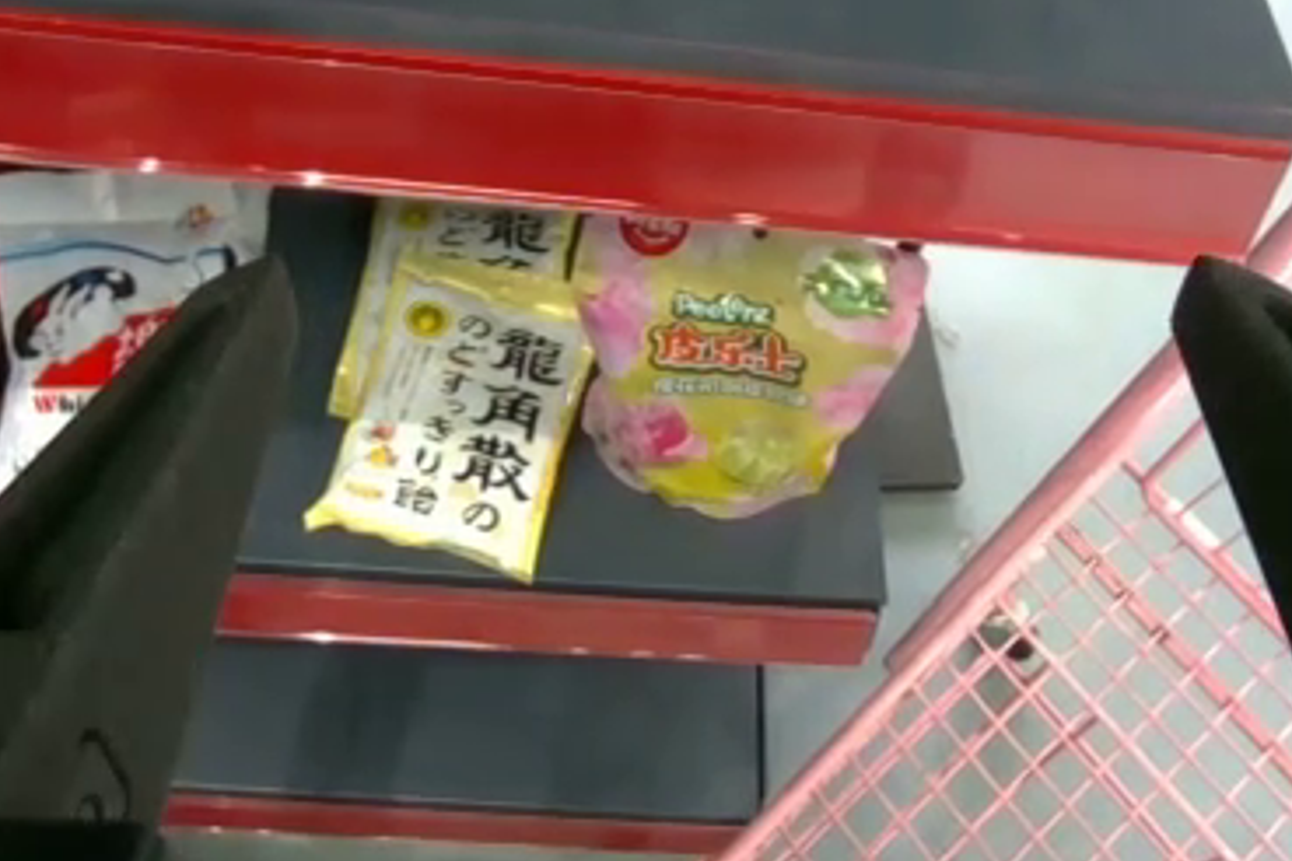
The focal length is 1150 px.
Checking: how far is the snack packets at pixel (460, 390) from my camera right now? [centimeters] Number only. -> 67.7
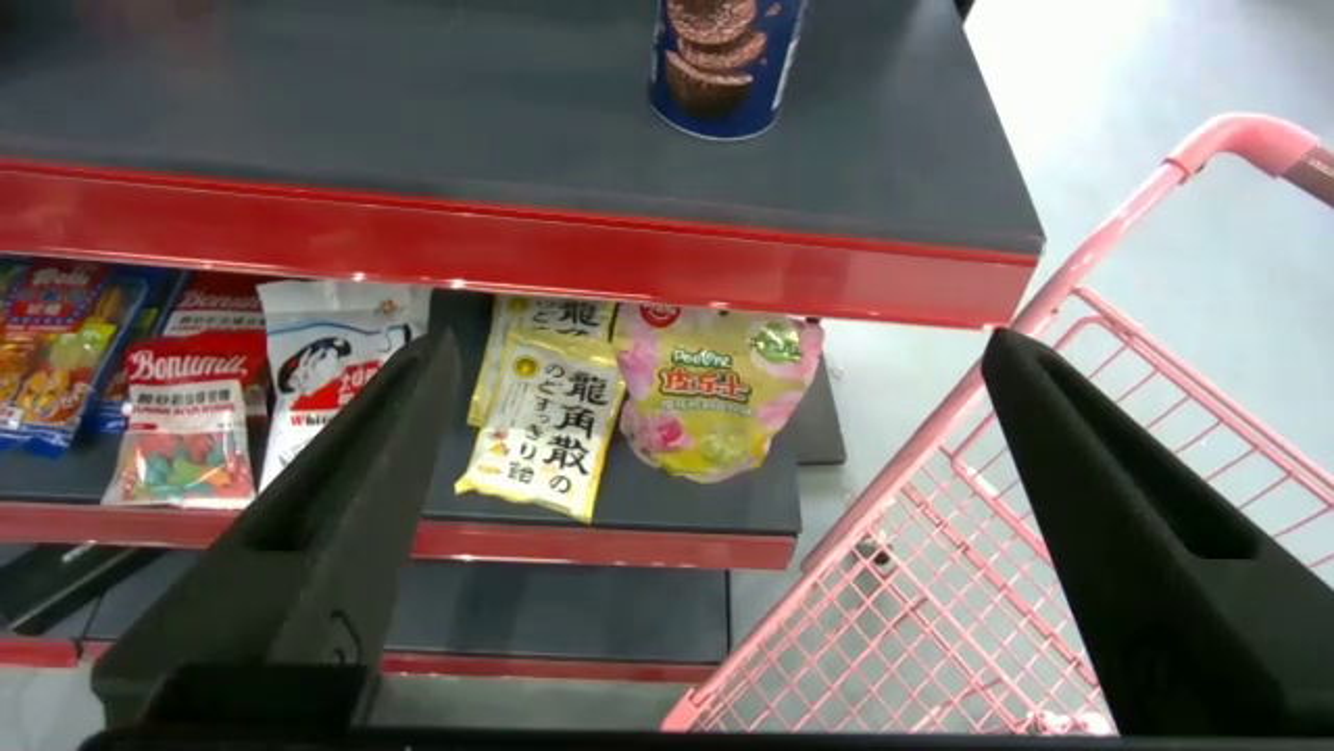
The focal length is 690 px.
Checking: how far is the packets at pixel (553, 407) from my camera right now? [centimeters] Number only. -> 67.7
